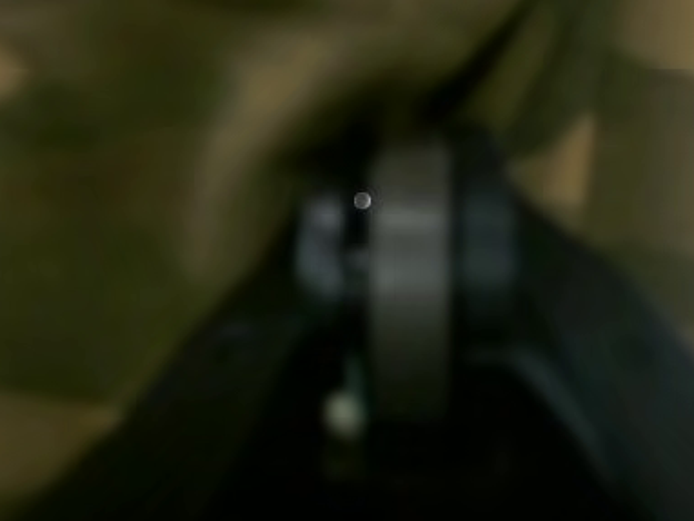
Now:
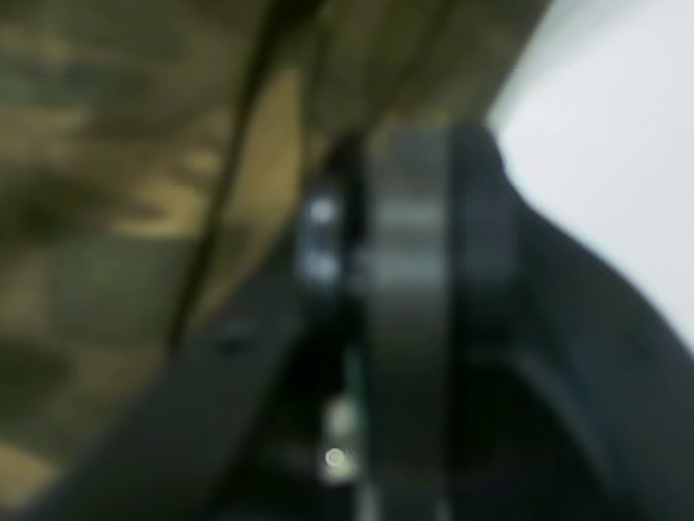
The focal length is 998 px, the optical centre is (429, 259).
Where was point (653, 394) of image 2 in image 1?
on the gripper
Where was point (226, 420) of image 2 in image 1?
on the gripper
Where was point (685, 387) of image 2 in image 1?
on the gripper
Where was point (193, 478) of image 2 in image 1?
on the gripper
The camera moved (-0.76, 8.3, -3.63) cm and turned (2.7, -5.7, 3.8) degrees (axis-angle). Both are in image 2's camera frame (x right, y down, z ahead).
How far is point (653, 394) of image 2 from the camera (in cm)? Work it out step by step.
Same point in image 1: it moves with the camera, so can't triangulate
Depth by eye ≈ 7.6 cm
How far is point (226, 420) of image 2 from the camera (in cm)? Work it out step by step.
Same point in image 1: it moves with the camera, so can't triangulate
Depth by eye ≈ 7.5 cm
